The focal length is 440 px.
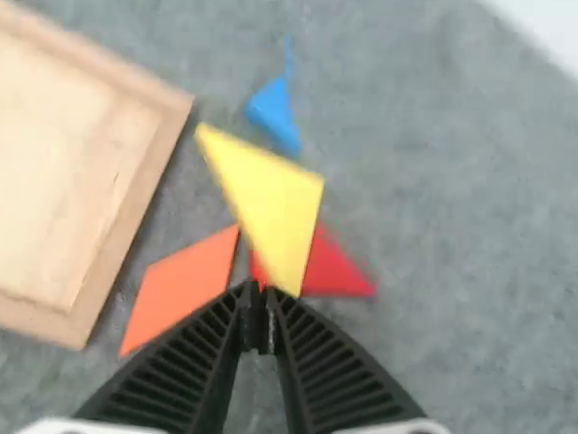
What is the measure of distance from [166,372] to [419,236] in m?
0.20

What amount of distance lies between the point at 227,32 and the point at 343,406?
222mm

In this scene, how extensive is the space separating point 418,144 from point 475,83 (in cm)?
9.0

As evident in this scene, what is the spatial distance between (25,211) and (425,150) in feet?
0.74

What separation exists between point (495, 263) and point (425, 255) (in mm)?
53

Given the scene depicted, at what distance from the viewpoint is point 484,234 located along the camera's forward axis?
28.1 centimetres

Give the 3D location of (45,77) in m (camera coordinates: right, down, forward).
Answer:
(-0.108, -0.062, 0.194)

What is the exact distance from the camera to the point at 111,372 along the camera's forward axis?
0.557 ft

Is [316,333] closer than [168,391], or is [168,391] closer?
[168,391]

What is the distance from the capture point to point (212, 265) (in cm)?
19.4

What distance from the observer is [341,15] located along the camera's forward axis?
29.6 cm

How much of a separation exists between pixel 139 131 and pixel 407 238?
0.16 metres

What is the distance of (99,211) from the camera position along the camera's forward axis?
184 millimetres

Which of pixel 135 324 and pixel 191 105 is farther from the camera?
pixel 191 105

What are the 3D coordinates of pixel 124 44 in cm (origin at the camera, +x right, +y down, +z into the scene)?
(-8.2, -8.7, 22.0)

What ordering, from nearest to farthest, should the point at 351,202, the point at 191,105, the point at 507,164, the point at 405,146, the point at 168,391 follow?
the point at 168,391 → the point at 191,105 → the point at 351,202 → the point at 405,146 → the point at 507,164

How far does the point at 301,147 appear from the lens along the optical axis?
9.68 inches

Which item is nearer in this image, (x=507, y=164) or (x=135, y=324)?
(x=135, y=324)

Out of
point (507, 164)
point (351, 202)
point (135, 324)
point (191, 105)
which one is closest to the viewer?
point (135, 324)

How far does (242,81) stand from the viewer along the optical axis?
0.24m

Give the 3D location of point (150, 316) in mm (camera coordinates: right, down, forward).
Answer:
(-56, 40, 178)

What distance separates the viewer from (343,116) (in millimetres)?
266

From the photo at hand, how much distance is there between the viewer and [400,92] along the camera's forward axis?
29.4cm
